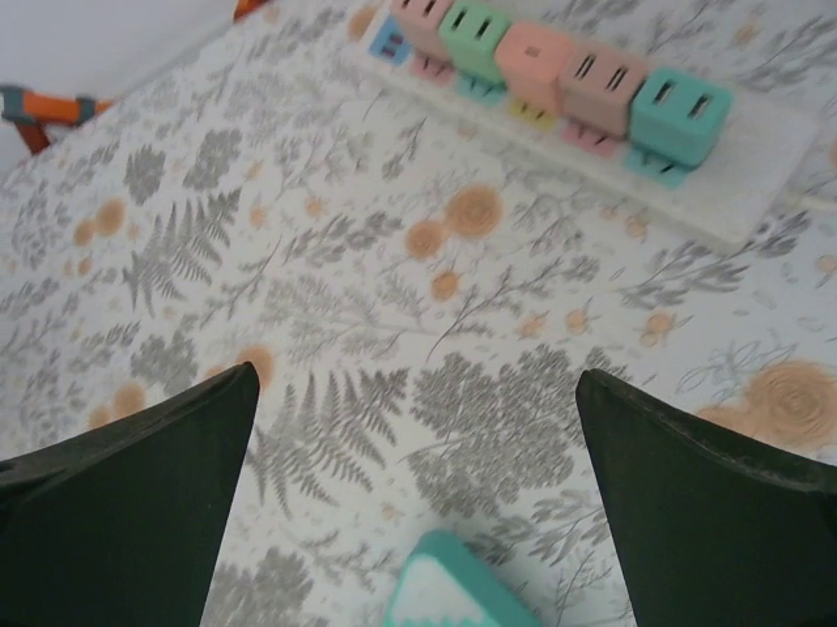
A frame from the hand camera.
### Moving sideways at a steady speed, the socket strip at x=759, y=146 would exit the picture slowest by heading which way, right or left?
left

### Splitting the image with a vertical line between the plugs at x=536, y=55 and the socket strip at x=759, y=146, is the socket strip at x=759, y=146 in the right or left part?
right

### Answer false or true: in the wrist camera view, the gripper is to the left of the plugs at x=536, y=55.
true

